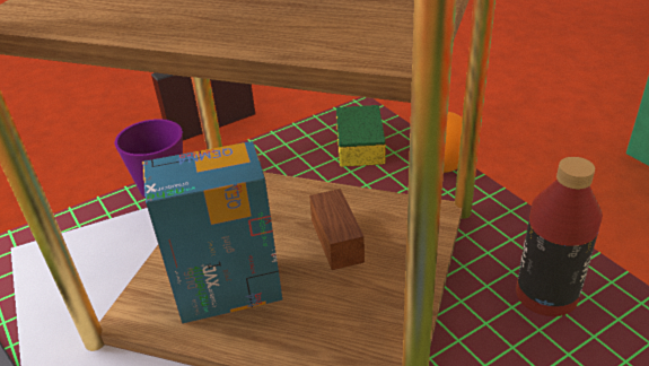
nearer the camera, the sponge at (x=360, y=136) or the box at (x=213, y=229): the box
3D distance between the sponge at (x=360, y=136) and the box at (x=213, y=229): 32.1cm
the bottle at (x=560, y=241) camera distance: 56.6cm
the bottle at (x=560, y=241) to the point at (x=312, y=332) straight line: 24.4cm
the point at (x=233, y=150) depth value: 58.3cm
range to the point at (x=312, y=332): 60.5cm
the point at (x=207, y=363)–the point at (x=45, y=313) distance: 19.7cm
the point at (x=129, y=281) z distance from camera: 69.6cm
